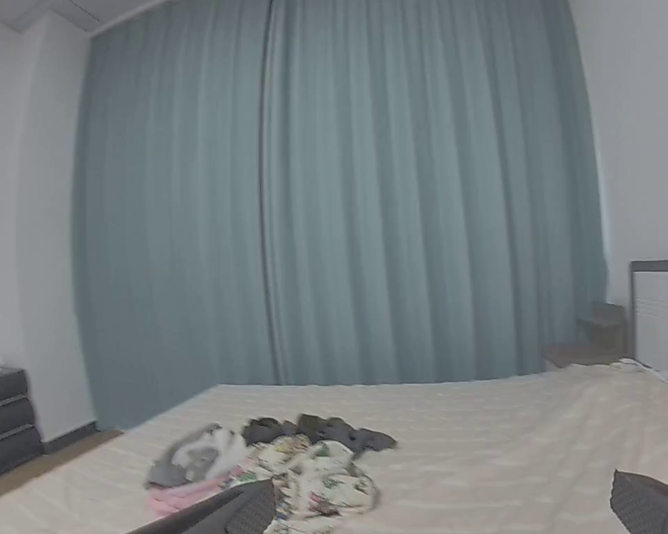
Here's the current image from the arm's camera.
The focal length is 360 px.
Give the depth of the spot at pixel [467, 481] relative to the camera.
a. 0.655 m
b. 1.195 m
a.
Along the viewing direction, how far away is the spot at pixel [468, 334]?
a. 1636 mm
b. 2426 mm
a.
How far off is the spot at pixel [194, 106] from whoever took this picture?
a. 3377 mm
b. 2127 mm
b.
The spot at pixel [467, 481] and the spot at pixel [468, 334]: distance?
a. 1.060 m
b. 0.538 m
a.
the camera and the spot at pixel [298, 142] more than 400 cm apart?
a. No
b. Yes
a.
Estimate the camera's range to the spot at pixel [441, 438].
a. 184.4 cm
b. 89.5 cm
b.
